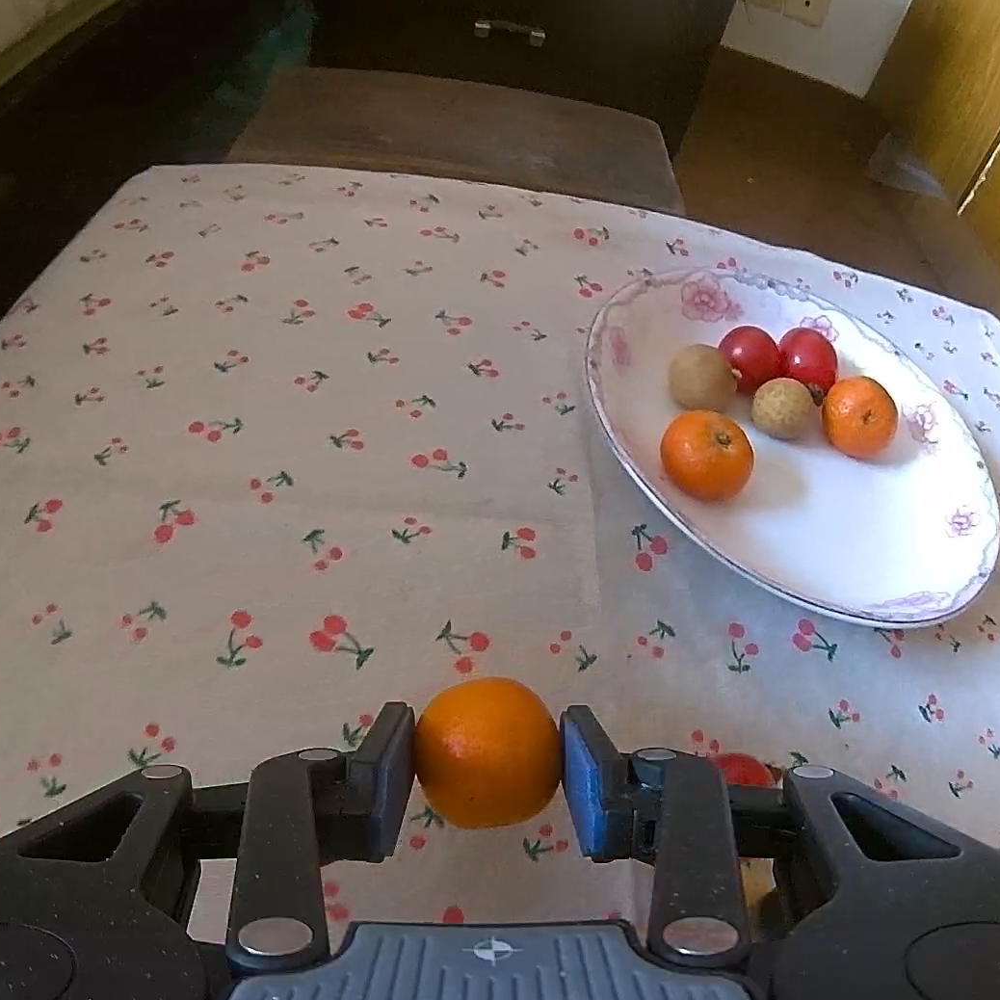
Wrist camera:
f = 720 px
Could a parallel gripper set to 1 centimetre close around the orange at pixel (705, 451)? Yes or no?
no

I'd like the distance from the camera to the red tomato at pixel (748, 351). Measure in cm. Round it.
About 28 centimetres.

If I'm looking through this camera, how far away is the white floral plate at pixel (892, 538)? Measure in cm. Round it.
It's 26 centimetres away.

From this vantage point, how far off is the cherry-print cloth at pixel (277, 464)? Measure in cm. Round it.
Close to 24 centimetres.

